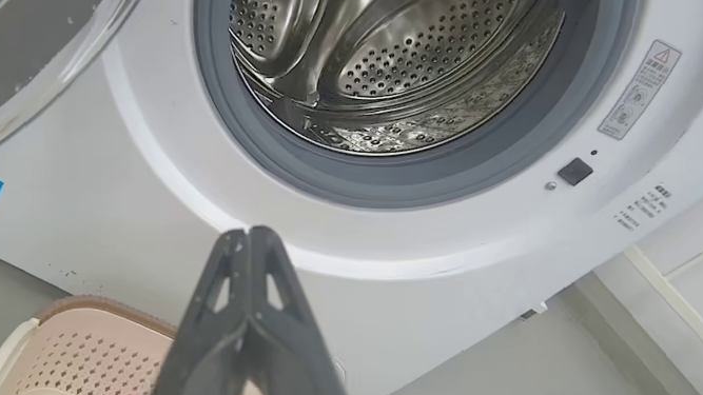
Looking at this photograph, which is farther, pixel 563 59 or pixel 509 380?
pixel 509 380

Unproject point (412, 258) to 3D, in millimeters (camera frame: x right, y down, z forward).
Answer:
(63, 66, 572)

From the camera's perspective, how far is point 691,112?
1.548 feet

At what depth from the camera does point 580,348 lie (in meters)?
1.585

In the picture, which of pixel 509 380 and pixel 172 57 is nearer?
pixel 172 57

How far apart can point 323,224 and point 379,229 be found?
0.194 feet

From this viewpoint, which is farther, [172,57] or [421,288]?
[421,288]

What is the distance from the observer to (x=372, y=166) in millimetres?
546

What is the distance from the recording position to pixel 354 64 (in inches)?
33.41

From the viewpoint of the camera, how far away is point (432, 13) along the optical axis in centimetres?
78.2

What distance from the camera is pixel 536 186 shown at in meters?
0.530

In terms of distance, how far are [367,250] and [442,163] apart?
11.8 centimetres

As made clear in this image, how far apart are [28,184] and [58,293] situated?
0.172m

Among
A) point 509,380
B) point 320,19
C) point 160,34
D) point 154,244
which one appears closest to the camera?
point 160,34

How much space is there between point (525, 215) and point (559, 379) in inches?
38.84

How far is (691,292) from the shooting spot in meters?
1.887

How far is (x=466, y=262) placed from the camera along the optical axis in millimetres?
565

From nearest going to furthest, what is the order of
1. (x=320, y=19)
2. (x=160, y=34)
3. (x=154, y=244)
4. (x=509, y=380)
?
1. (x=160, y=34)
2. (x=154, y=244)
3. (x=320, y=19)
4. (x=509, y=380)

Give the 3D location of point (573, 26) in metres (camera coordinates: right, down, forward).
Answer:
(0.179, -0.139, 0.462)

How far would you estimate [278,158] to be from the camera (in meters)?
0.502

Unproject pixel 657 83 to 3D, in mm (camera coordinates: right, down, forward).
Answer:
(249, -93, 473)

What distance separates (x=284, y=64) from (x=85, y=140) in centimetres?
45.2

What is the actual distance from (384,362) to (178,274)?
27.9 cm
